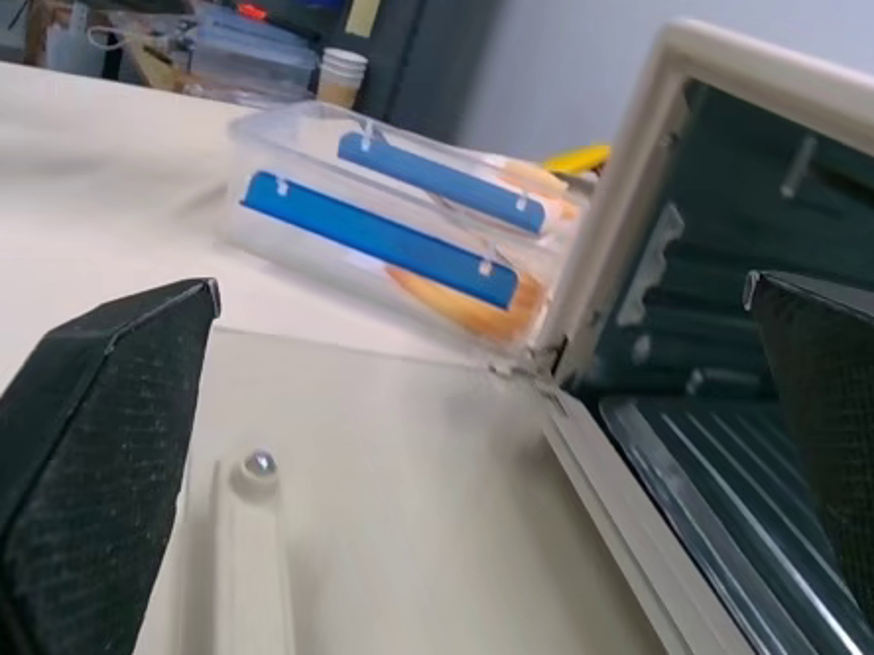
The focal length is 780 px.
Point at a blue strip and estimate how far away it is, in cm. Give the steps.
Pixel: (313, 211)
Endpoints: (248, 186), (514, 291)
Size in the image = sqrt((514 - 248)^2 + (291 - 186)^2) = 286 px
Actual size ≈ 14.9 cm
Distance = focal length * actual size / size in the image = 780 * 14.9 / 286 = 40.6 cm
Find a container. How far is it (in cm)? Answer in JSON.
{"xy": [406, 221], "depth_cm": 40.5}
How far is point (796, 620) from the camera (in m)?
0.24
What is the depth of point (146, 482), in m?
0.08
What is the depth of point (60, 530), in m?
0.06
